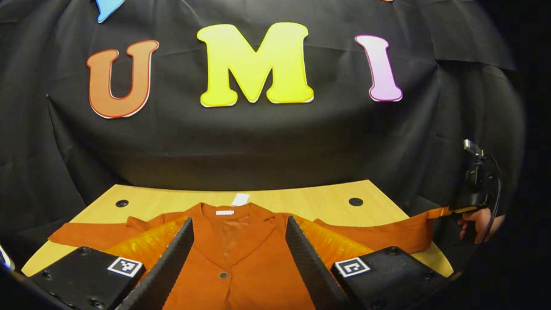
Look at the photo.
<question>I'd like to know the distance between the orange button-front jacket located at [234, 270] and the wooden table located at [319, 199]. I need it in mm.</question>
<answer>~406 millimetres</answer>
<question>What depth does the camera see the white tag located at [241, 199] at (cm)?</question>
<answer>That's 65.5 centimetres.</answer>
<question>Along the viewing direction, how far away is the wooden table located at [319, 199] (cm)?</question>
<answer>Approximately 66.0 centimetres.</answer>
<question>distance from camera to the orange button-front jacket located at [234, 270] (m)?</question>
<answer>The camera is 0.347 metres from the orange button-front jacket located at [234, 270].</answer>
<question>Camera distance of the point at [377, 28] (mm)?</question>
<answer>It's 508 millimetres away.</answer>
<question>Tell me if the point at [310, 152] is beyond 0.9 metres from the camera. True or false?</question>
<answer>false</answer>
